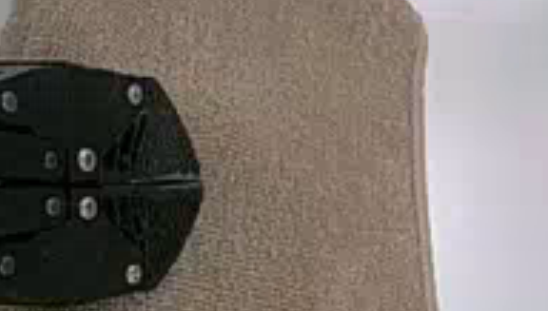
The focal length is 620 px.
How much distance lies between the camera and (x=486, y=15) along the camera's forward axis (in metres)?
0.46

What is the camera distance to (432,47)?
0.39 metres

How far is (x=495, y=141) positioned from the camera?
0.39m

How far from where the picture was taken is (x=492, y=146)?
1.254ft

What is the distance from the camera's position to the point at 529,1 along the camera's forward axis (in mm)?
530

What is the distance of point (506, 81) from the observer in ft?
1.42

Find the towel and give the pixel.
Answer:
(303,212)

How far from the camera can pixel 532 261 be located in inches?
14.03

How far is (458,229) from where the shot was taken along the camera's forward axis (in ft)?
1.06
